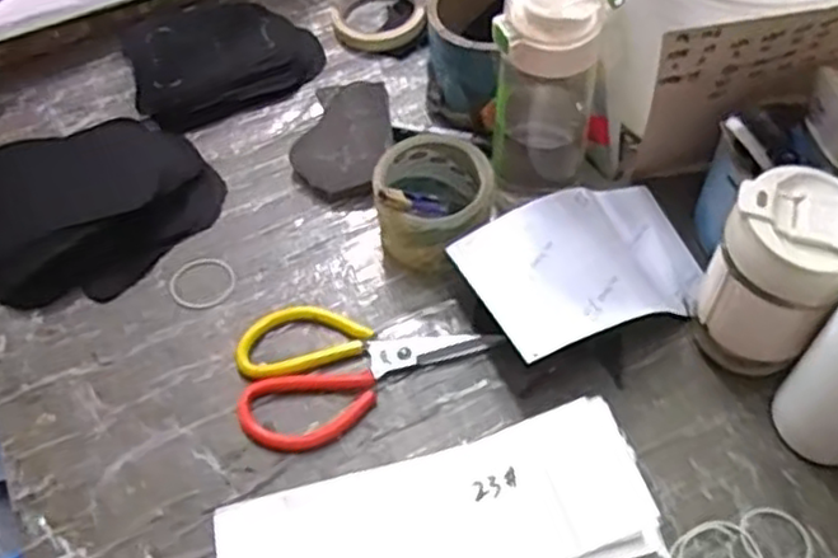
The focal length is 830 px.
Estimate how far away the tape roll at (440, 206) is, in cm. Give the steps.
Endpoints: (433, 132), (433, 275)
Real size ≈ 11.4 cm
Apparent size = 275 - 132 = 143 px
Depth = focal length · real size / apparent size = 830 · 11.4 / 143 = 66.2 cm
